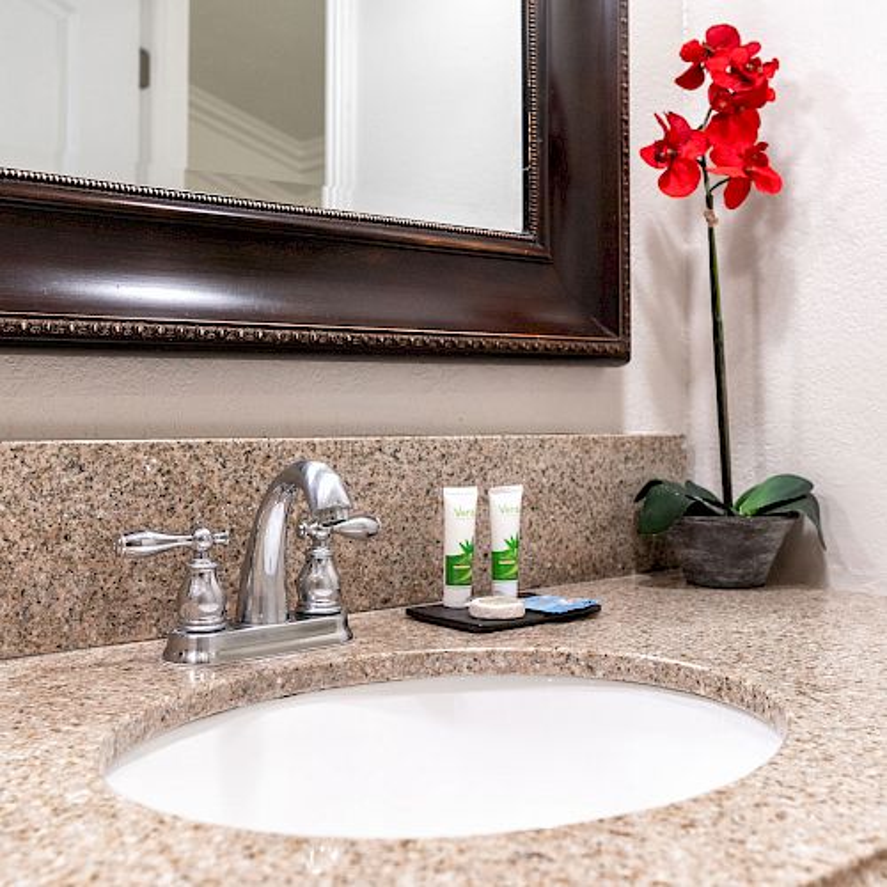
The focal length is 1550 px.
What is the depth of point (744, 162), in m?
1.483
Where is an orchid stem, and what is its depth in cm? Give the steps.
Pixel: (719, 343)
Edge pixels: (705, 162), (730, 506)
Size in pixels = sqrt((730 - 705)**2 + (506 - 162)**2) = 345 px
Actual size ~ 33.3 cm
Depth = focal length * actual size / size in pixels = 1550 * 33.3 / 345 = 149.6 cm
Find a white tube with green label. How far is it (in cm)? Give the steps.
Pixel: (458, 545)
Edge pixels: (456, 609), (460, 486)
Size in pixels = sqrt((460 - 456)**2 + (609 - 486)**2) = 123 px
Actual size ~ 10.6 cm
Depth = focal length * actual size / size in pixels = 1550 * 10.6 / 123 = 133.6 cm
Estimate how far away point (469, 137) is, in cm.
146.0
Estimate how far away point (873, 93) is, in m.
1.469
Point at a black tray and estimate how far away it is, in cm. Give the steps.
Pixel: (492, 623)
Edge pixels: (407, 614), (600, 611)
Size in pixels = sqrt((600 - 407)**2 + (614 - 611)**2) = 193 px
Actual size ~ 16.2 cm
Depth = focal length * actual size / size in pixels = 1550 * 16.2 / 193 = 130.1 cm
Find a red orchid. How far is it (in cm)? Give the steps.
Pixel: (719, 160)
Edge pixels: (722, 25), (726, 508)
Size in pixels = sqrt((726 - 722)**2 + (508 - 25)**2) = 483 px
Actual size ~ 46.3 cm
Depth = focal length * actual size / size in pixels = 1550 * 46.3 / 483 = 148.6 cm
